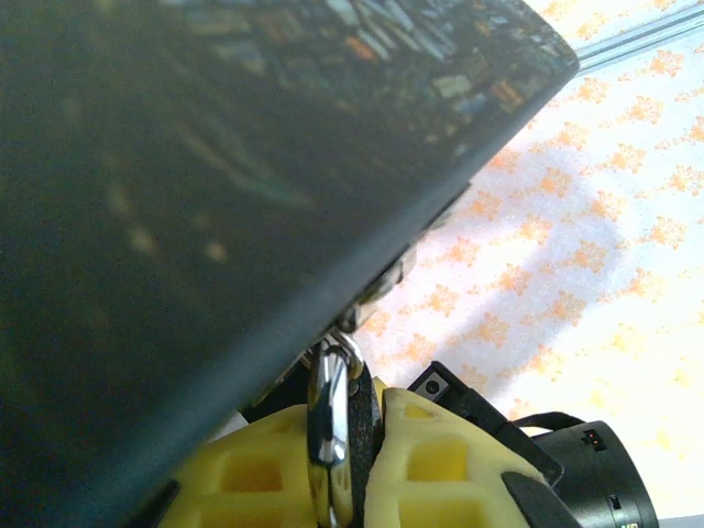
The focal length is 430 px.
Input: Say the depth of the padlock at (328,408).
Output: Roughly 64 millimetres
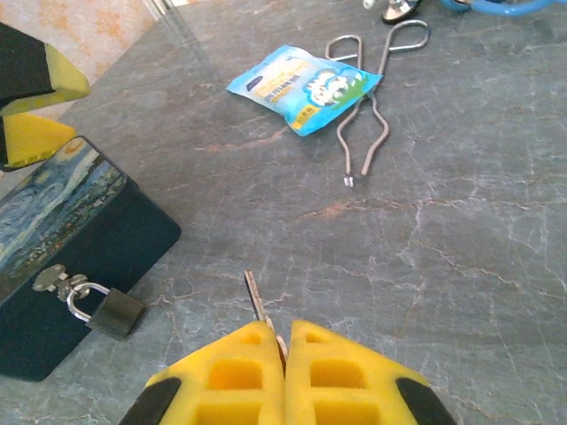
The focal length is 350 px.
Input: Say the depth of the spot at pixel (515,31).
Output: Roughly 296 millimetres
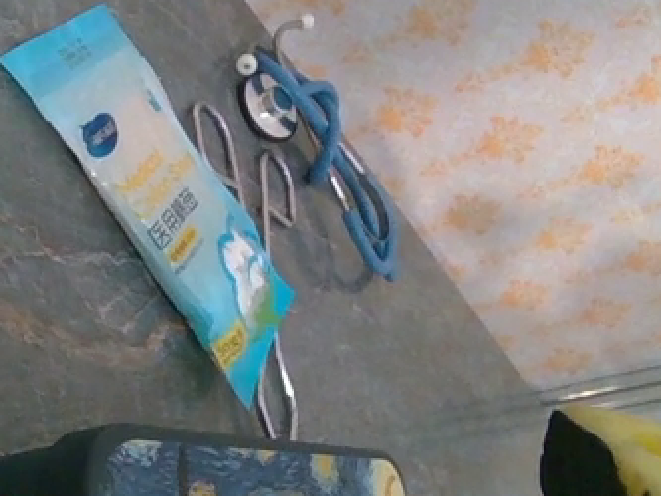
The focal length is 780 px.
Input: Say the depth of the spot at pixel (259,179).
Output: Roughly 444 millimetres
